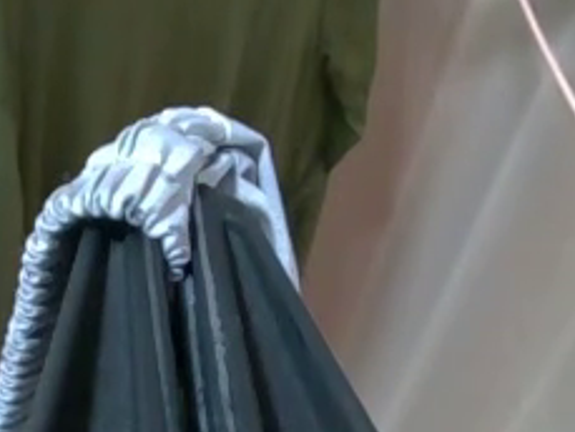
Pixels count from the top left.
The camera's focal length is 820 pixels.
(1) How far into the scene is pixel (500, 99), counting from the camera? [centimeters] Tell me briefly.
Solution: From where the picture was taken, pixel (500, 99) is about 68.0 cm away.
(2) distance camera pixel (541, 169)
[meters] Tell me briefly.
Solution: The camera sees pixel (541, 169) at a depth of 0.692 m.
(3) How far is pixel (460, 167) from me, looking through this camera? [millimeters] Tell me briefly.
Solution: Pixel (460, 167) appears at a camera distance of 714 mm.
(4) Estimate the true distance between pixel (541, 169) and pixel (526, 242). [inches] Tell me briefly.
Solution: The actual distance between pixel (541, 169) and pixel (526, 242) is close to 2.5 in.
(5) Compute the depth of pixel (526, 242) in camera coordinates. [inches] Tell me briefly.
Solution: From the viewpoint of this photo, pixel (526, 242) is 28.3 in away.
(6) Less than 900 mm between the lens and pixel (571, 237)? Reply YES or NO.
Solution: YES
